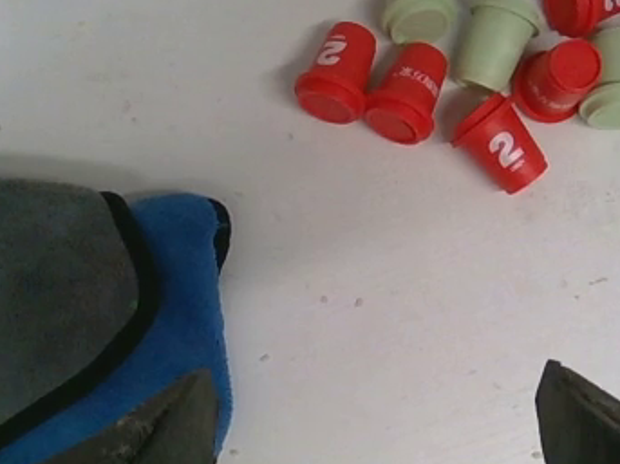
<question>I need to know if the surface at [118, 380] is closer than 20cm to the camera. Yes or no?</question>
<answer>no</answer>
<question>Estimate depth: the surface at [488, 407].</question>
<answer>I'd say 34.4cm.</answer>
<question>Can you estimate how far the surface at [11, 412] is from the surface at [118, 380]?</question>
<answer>It comes to 4.9cm.</answer>
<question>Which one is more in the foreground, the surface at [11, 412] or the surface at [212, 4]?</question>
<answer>Looks like the surface at [11, 412].</answer>
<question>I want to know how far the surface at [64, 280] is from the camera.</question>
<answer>It's roughly 31.6cm from the lens.</answer>
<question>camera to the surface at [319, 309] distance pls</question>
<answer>Around 35.4cm.</answer>
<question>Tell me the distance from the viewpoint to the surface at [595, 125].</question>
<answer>Approximately 35.4cm.</answer>
